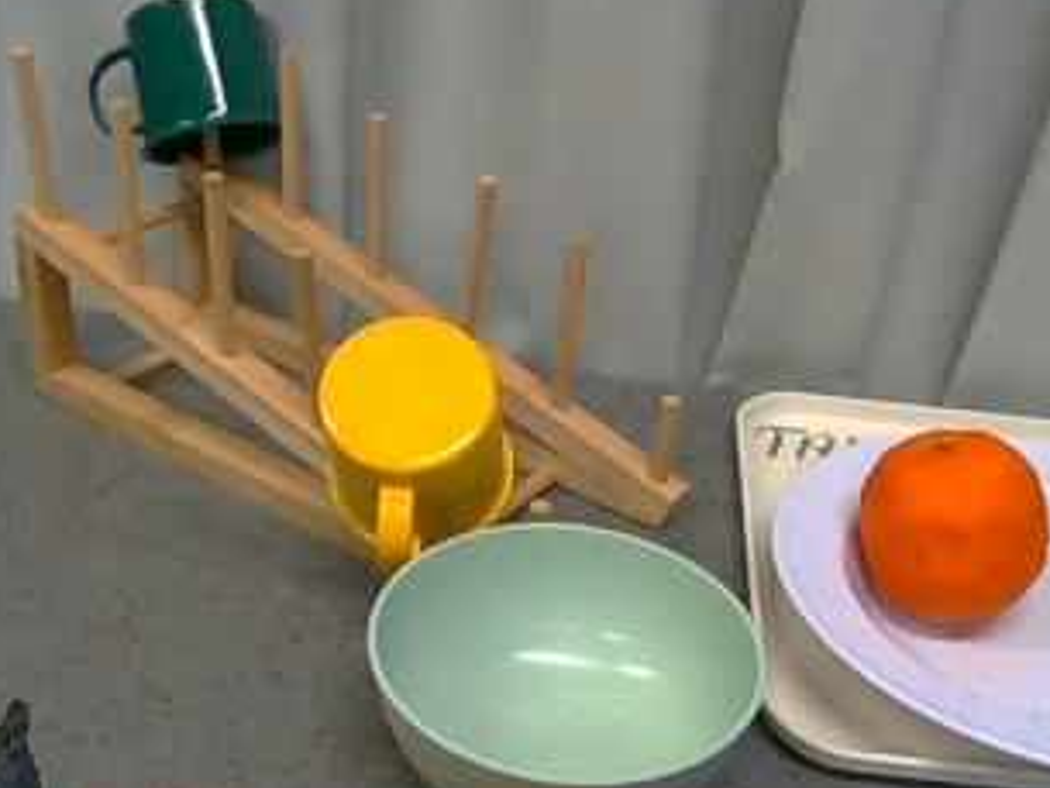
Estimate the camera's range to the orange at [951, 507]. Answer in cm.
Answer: About 53.9 centimetres.
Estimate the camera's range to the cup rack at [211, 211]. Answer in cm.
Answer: About 62.4 centimetres.
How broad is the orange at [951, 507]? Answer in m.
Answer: About 0.073 metres.
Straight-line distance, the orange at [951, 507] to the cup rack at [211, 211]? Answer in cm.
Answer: About 34.6 centimetres.
